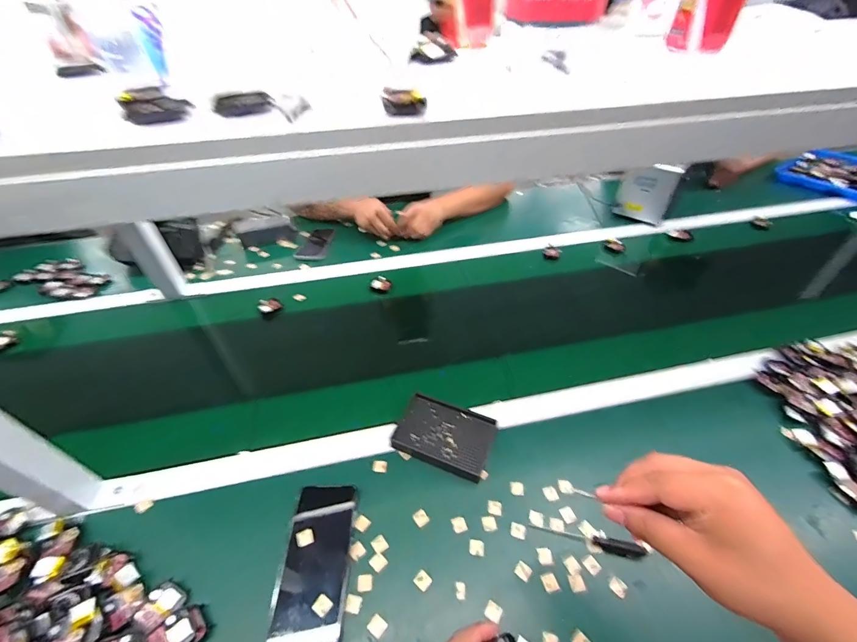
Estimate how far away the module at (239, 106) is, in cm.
30.0
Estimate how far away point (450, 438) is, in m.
0.527
